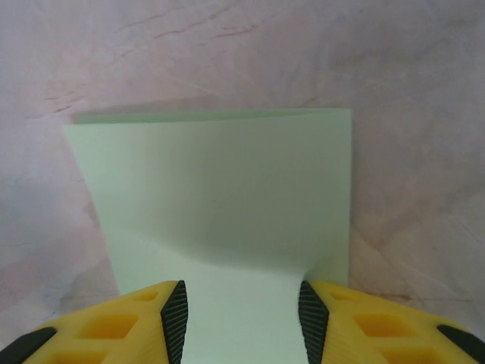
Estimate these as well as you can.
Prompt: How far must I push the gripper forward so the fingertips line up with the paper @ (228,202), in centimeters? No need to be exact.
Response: 1 cm

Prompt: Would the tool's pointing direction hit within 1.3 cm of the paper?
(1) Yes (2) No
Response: (2)

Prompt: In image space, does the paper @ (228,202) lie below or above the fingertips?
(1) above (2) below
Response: (1)

